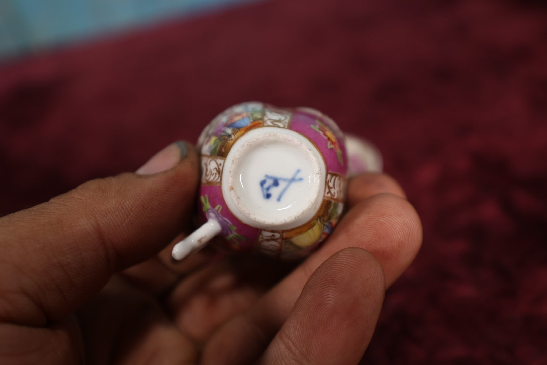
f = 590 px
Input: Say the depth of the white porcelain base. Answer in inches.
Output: 5.8 inches
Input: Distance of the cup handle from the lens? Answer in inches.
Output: 5.8 inches
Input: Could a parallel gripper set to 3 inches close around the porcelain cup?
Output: Yes
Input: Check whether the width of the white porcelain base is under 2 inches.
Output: Yes
